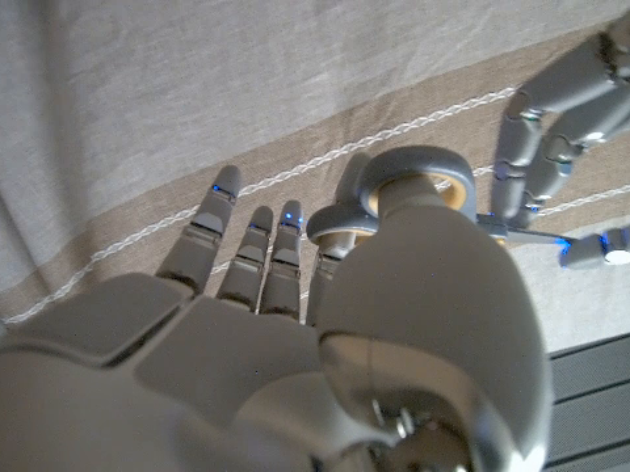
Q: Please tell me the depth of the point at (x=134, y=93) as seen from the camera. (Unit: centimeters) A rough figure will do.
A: roughly 44 cm
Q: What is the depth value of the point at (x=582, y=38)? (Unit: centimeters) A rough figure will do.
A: roughly 44 cm
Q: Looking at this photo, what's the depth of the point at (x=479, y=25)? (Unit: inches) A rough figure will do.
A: roughly 17 in
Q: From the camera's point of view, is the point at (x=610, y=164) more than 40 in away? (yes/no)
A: no
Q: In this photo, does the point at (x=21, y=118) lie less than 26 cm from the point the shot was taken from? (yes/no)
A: no
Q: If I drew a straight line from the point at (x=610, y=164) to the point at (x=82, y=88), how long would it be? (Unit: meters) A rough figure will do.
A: roughly 0.87 m
